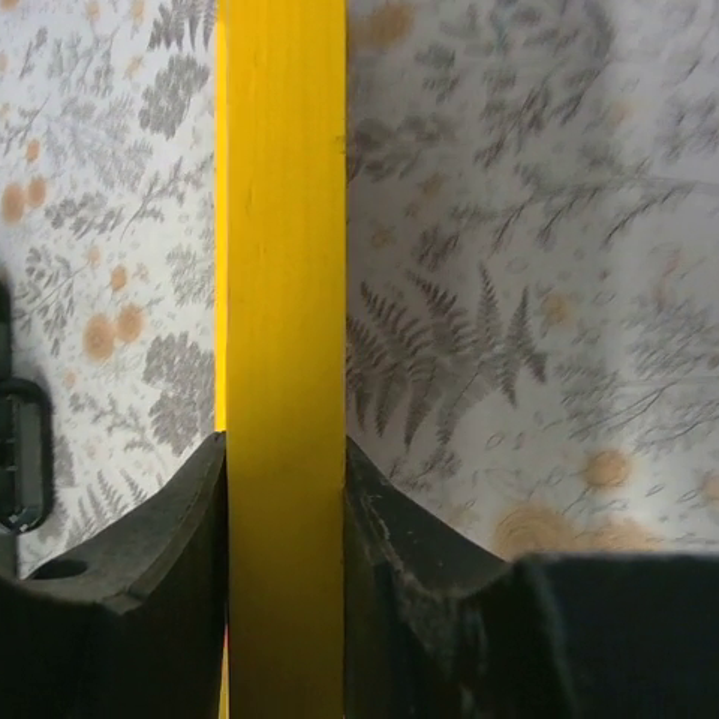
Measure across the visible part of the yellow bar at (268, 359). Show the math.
Real size ≈ 1.9 cm
Endpoints: (228, 359), (342, 359)
Size in the image = 342 - 228 = 114 px
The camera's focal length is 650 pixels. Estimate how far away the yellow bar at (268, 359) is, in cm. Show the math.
Depth = focal length · real size / size in the image = 650 · 1.9 / 114 = 10.8 cm
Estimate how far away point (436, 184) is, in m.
0.357
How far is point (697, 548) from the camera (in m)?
0.287
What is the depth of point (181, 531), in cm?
8.8
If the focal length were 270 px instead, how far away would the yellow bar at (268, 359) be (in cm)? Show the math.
Depth = focal length · real size / size in the image = 270 · 1.9 / 114 = 4.5 cm
